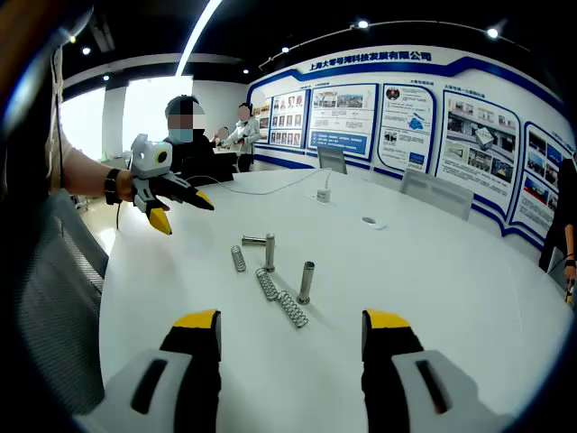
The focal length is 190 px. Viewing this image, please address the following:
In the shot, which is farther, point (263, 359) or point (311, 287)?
point (311, 287)

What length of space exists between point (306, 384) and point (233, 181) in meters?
0.740

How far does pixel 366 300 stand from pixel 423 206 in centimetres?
74.9

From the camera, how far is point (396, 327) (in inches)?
3.04

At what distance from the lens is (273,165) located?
3.725 metres

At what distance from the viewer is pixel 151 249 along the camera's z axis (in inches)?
10.77

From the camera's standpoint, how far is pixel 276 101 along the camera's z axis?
3221mm

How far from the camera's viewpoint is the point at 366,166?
2182mm

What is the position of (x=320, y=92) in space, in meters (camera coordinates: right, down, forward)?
(0.435, -1.993, 2.384)

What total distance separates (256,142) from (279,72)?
68.29 inches

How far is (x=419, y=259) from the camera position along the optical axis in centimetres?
32.6

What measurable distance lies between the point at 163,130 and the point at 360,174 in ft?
13.270

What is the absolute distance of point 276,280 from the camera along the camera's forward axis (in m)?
0.255

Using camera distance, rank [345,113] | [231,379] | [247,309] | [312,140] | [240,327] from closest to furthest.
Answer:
[231,379]
[240,327]
[247,309]
[345,113]
[312,140]

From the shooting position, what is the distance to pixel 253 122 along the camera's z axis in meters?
2.302

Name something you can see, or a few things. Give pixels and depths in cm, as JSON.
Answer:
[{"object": "standing pin", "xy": [306, 280], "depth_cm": 20.4}]

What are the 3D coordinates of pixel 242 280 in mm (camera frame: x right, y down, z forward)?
(-68, 78, 244)

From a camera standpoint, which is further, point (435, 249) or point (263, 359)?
point (435, 249)
